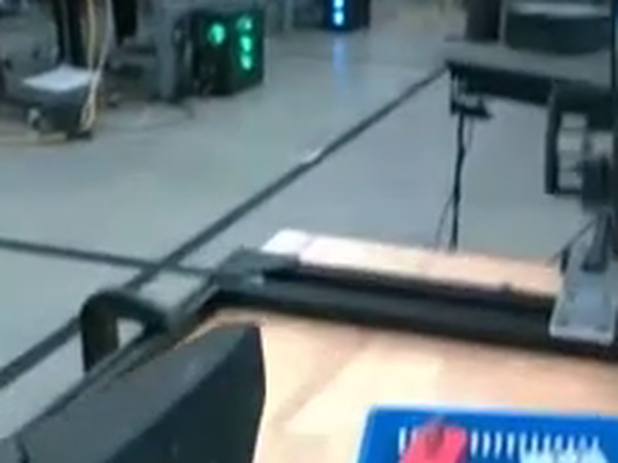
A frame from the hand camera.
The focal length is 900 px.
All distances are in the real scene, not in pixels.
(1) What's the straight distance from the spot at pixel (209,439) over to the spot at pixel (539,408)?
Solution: around 0.56 m
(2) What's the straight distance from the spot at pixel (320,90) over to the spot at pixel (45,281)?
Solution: around 2.59 m
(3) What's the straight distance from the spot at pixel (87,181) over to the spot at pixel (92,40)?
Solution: around 1.28 m
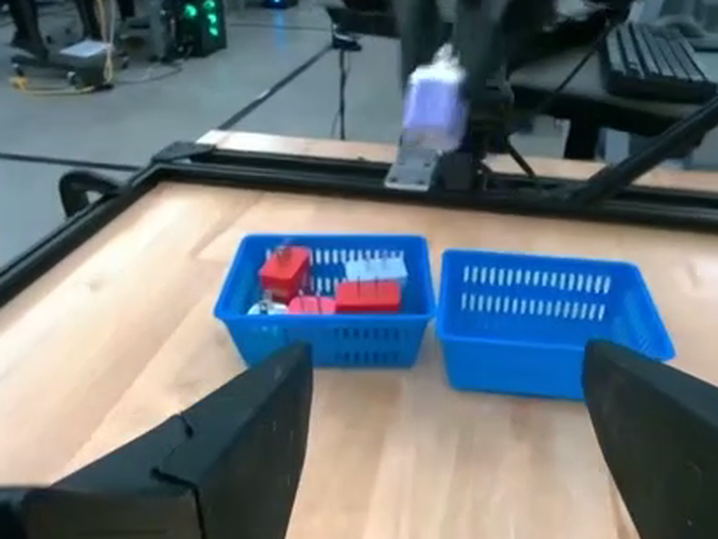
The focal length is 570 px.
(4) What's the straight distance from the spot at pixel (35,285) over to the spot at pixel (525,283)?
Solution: around 0.43 m
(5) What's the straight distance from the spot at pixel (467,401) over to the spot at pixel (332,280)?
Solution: around 0.15 m
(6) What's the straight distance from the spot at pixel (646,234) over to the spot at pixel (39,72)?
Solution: around 4.61 m
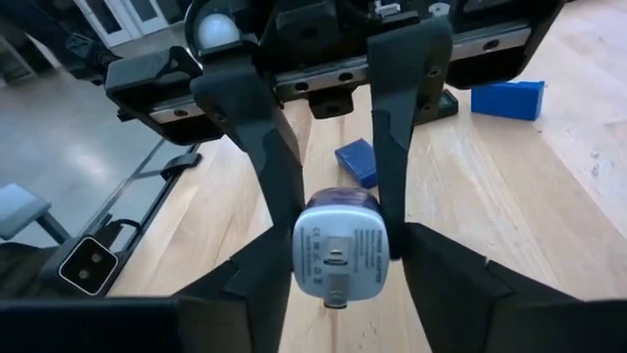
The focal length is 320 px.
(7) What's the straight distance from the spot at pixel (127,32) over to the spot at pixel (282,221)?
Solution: around 5.52 m
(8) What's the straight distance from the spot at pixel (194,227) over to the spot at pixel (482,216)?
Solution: around 0.28 m
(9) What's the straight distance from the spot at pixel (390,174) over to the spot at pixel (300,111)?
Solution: around 0.38 m
